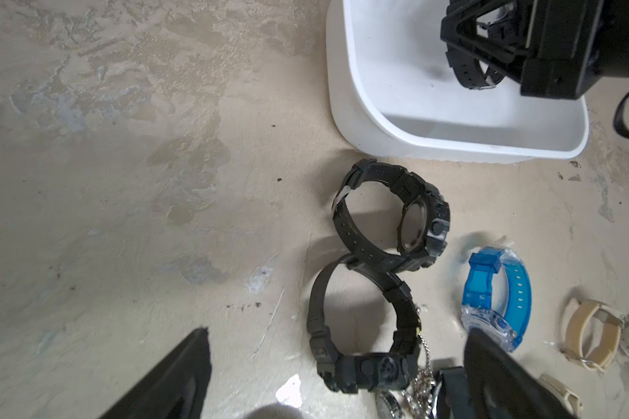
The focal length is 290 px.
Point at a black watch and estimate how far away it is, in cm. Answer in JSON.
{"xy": [422, 241], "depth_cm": 18.8}
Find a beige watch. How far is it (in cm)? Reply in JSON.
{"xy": [597, 360], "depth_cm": 27.5}
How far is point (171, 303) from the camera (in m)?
0.167
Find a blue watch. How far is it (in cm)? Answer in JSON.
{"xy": [505, 327], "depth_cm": 21.2}
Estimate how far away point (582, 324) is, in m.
0.271
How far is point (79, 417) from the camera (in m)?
0.143
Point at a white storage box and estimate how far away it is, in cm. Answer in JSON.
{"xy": [405, 110], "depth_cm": 26.1}
